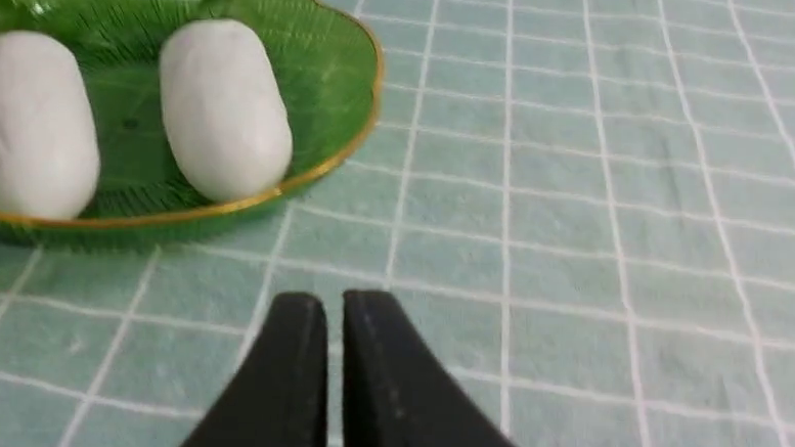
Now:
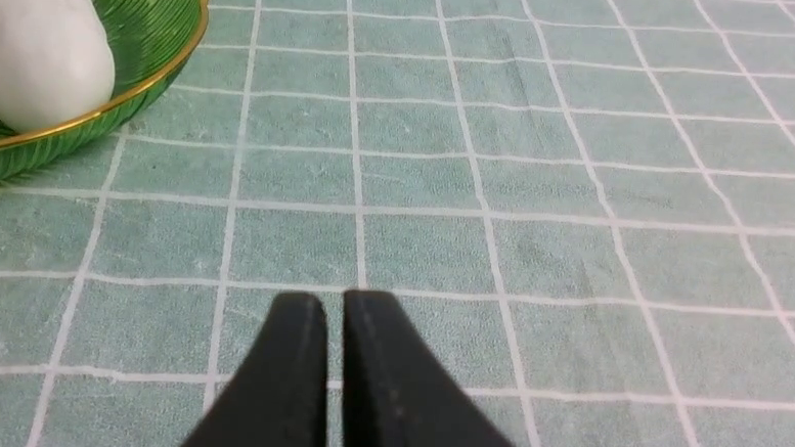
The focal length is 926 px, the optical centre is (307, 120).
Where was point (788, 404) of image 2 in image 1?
out of view
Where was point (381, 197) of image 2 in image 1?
[528, 290]
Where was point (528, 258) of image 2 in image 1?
[668, 367]
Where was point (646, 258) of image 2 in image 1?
[788, 383]
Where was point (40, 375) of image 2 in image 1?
hidden
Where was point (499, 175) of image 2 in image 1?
[646, 280]
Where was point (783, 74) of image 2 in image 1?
out of view
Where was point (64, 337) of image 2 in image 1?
hidden
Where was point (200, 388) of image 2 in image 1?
out of view
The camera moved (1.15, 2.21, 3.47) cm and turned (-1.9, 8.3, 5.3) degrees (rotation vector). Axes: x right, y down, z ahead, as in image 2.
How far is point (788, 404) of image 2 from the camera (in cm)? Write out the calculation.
Match in image 1: out of view, so can't triangulate
Depth by eye ≈ 29.7 cm
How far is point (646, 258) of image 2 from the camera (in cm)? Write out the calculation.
Match in image 1: (788, 383)
Lens distortion: small
With the camera's turn undone = (788, 383) rotated by (1.9, -8.3, -5.3) degrees = (645, 299)
Parallax in y = 299 - 258 = 41 px
Pixels from centre = 299 - 120 = 179 px
Depth = (focal length × move down - pixels from centre × move ahead) / parallax = (926 × 2.21 - 179 × 3.47) / 41 = (2046.46 - 621.13) / 41 = 1425.33 / 41 = 34.8 cm
